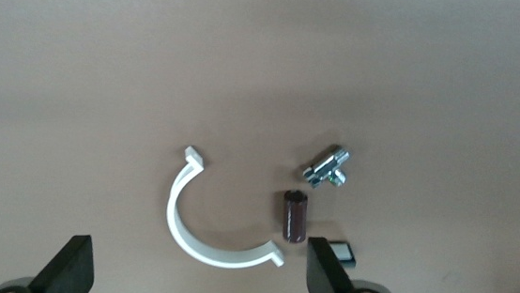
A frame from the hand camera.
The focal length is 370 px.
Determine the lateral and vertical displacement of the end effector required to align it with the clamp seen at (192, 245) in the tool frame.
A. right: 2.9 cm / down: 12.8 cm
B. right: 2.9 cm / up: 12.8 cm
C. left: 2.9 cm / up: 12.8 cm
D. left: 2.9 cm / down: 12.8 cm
D
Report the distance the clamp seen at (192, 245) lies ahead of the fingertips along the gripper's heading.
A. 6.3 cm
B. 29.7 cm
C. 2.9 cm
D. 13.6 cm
B
